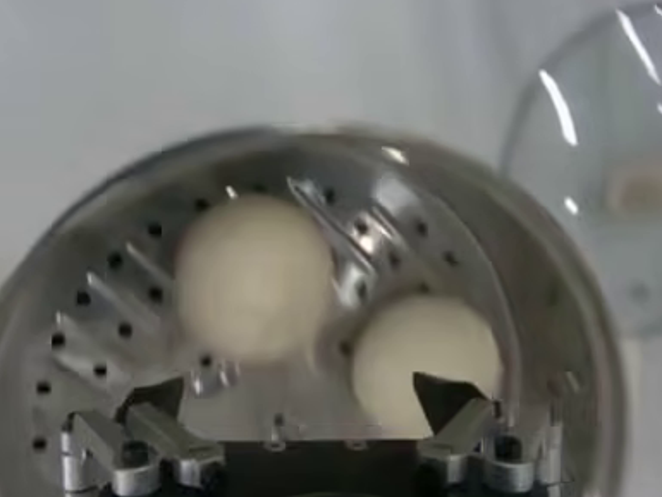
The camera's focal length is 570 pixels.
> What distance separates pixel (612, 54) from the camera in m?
That's 0.498 metres.
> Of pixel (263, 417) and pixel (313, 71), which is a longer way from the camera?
I think pixel (313, 71).
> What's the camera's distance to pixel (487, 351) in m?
0.288 metres.
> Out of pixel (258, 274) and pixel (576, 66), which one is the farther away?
My answer is pixel (576, 66).
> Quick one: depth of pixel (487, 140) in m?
I'd estimate 0.471 metres.
